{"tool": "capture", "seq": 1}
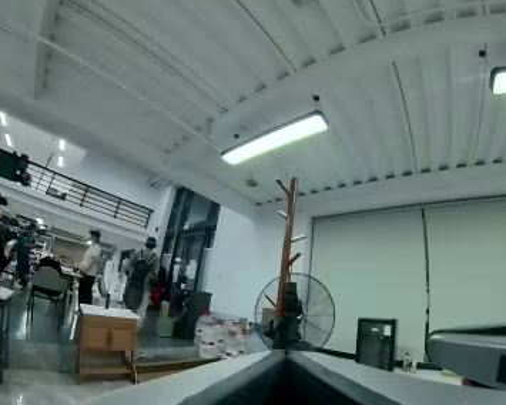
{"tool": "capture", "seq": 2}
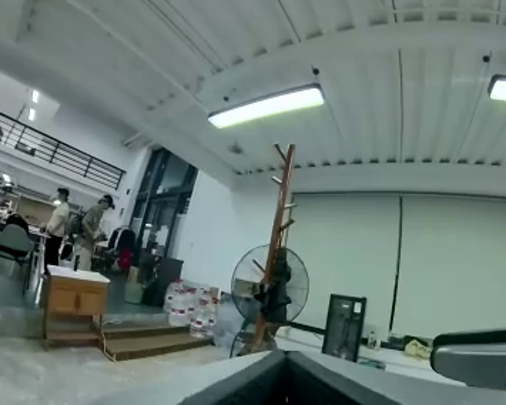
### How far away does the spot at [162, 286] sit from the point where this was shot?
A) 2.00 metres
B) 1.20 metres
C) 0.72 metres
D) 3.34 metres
D) 3.34 metres

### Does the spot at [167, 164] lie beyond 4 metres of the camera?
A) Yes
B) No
A) Yes

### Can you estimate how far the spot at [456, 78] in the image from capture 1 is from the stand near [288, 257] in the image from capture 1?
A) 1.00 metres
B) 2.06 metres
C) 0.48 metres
B) 2.06 metres

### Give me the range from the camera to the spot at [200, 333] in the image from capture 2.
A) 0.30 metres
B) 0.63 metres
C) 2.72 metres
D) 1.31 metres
C) 2.72 metres

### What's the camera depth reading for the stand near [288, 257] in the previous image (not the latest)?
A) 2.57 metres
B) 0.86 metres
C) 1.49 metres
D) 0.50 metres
B) 0.86 metres

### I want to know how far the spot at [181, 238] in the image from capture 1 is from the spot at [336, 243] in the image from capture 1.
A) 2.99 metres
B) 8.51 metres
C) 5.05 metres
C) 5.05 metres

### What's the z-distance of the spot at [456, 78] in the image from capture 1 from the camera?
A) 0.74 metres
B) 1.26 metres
B) 1.26 metres

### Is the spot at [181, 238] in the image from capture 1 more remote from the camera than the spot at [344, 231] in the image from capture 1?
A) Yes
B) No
A) Yes

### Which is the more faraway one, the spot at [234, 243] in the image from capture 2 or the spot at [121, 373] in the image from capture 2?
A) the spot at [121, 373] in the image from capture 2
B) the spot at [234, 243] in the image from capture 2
B) the spot at [234, 243] in the image from capture 2

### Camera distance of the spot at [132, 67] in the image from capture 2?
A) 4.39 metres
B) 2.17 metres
B) 2.17 metres

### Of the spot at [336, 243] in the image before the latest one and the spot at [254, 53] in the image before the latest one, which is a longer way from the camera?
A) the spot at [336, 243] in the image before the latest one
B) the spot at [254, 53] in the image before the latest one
A) the spot at [336, 243] in the image before the latest one

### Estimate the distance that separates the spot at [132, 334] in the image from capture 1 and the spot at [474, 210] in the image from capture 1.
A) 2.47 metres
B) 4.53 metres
B) 4.53 metres

